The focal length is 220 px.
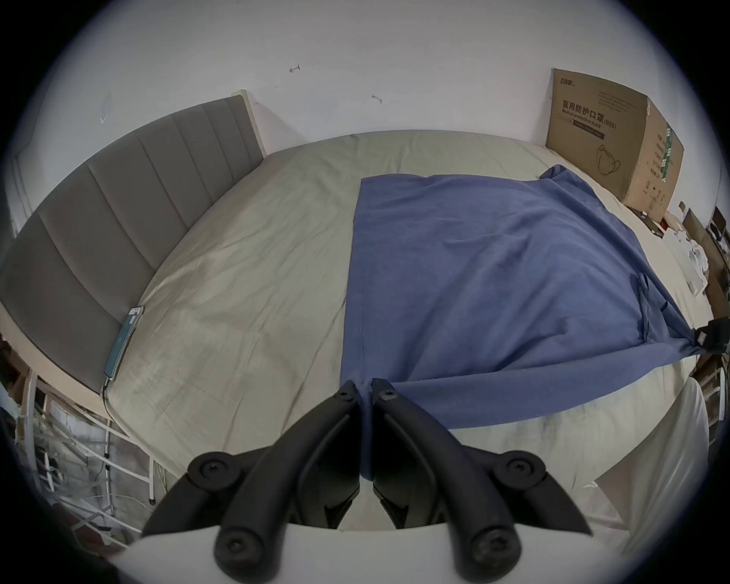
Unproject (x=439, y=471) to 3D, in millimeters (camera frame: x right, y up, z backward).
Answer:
(21, -49, -44)

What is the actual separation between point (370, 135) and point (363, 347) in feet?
3.000

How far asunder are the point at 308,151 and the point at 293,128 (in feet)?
0.847

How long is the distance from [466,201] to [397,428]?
35.4 centimetres

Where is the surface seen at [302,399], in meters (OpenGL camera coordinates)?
(-0.054, -0.091, -0.167)

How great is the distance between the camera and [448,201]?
1.042 feet

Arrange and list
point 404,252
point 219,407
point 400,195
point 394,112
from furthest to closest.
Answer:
point 394,112
point 400,195
point 404,252
point 219,407

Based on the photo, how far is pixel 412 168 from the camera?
1.463 feet

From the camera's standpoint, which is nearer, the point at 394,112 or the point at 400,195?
the point at 400,195

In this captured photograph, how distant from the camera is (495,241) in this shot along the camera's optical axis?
0.787ft

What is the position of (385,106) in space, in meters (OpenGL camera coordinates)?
(0.091, 0.825, -0.720)

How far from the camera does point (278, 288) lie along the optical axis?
253 millimetres

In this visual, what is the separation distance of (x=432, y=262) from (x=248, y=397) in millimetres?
242

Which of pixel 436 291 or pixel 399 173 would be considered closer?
pixel 436 291

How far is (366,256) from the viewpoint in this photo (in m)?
0.265

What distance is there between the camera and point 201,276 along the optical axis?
0.301 m

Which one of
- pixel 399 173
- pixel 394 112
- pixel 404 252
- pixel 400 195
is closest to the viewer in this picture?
pixel 404 252

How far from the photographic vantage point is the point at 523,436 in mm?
120

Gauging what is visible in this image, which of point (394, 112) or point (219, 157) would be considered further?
point (394, 112)

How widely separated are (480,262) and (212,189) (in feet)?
2.529

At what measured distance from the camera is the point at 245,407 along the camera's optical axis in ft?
0.537

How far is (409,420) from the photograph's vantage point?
0.068 metres

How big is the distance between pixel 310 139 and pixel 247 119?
31.9cm
